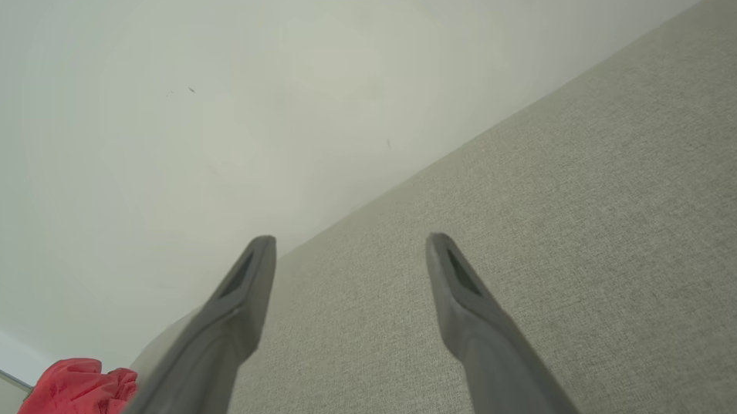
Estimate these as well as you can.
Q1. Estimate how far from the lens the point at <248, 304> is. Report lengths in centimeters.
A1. 8.9 centimeters

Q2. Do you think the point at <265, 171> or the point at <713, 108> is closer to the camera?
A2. The point at <713, 108>

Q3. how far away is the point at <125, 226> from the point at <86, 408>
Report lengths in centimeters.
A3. 41.2 centimeters

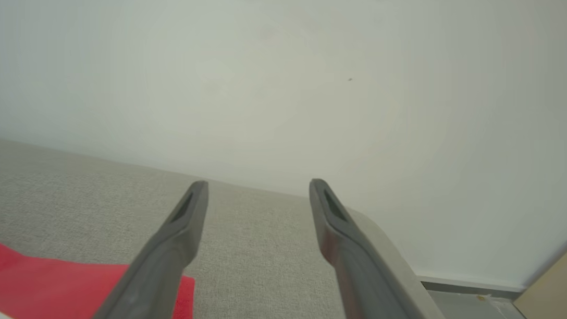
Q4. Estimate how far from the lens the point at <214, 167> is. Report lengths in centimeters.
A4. 54.9 centimeters

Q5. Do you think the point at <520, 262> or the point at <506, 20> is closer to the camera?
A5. The point at <506, 20>

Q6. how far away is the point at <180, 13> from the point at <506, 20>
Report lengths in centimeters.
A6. 60.2 centimeters

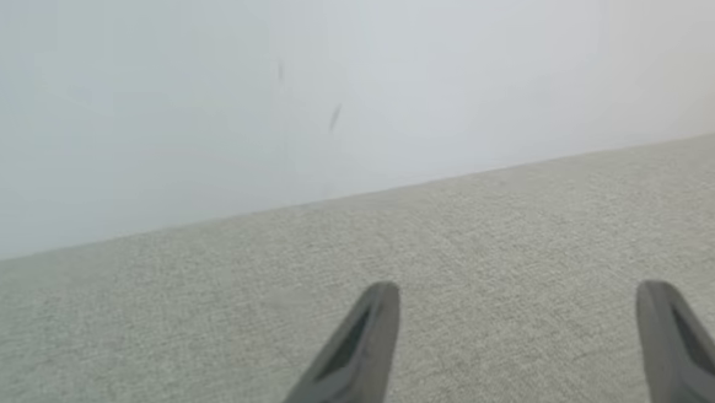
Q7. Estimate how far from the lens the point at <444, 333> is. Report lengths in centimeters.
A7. 18.3 centimeters

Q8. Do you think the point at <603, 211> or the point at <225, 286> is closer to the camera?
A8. The point at <225, 286>

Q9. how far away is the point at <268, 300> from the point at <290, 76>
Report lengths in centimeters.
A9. 26.5 centimeters

